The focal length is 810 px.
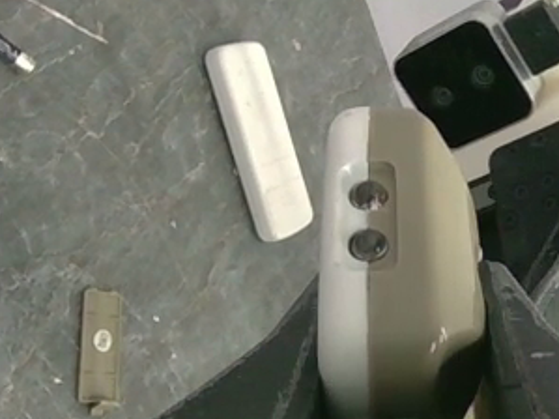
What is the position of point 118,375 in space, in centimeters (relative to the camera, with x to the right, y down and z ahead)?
(-8.0, 8.5, 43.9)

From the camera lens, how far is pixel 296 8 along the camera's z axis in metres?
0.65

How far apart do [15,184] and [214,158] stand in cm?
14.9

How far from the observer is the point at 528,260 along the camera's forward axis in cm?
23.5

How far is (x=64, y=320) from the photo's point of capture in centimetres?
42.1

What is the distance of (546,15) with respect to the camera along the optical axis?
0.872ft

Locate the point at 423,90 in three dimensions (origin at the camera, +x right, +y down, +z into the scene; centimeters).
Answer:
(5.2, -4.3, 28.5)

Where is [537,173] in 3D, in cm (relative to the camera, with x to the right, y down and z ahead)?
(8.1, -1.1, 24.4)

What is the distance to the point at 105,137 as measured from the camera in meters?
0.46

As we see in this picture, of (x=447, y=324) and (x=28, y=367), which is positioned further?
(x=28, y=367)

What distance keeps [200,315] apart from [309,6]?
0.958 ft

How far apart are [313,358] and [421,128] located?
37mm

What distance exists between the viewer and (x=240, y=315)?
527 millimetres

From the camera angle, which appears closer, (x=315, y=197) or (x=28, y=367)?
(x=28, y=367)

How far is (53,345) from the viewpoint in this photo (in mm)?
413

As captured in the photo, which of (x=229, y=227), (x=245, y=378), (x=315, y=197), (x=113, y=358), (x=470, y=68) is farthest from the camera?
(x=315, y=197)

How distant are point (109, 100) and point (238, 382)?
0.39 meters

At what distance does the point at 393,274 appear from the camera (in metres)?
0.10

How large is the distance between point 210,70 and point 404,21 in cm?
30.5

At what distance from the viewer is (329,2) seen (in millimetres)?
695

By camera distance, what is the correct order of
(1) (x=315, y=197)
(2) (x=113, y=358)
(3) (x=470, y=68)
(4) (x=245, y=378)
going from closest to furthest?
(4) (x=245, y=378) < (3) (x=470, y=68) < (2) (x=113, y=358) < (1) (x=315, y=197)

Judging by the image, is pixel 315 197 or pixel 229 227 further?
pixel 315 197

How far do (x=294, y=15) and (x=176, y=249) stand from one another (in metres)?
0.24
